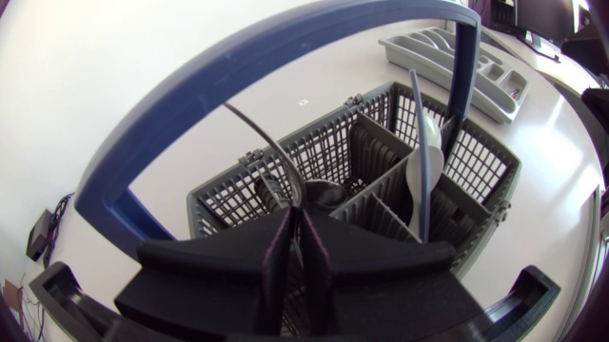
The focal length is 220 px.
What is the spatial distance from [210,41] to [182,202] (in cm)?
42.5

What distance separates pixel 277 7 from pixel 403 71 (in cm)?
39.7

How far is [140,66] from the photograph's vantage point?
1.356 ft

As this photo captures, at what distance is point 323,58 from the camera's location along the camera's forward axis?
1.793 ft

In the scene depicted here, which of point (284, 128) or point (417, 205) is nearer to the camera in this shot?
point (417, 205)

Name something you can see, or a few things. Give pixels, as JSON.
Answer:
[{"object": "metal fork", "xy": [284, 158]}]

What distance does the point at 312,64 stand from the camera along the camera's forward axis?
0.532m

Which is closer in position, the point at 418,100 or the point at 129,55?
the point at 418,100

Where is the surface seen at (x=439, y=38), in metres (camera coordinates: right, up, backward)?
(0.409, 0.334, -0.448)

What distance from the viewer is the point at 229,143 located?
37.0 cm

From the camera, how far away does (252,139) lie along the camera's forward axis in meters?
0.365

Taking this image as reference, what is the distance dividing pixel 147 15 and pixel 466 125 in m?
0.640

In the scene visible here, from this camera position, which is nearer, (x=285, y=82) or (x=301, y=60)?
(x=285, y=82)

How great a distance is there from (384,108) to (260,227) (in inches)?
6.99

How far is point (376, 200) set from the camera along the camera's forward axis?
0.137 meters

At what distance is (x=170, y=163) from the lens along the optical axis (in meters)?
0.374

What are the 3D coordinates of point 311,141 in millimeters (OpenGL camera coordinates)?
(13, 12, -182)

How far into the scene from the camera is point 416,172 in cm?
14.2
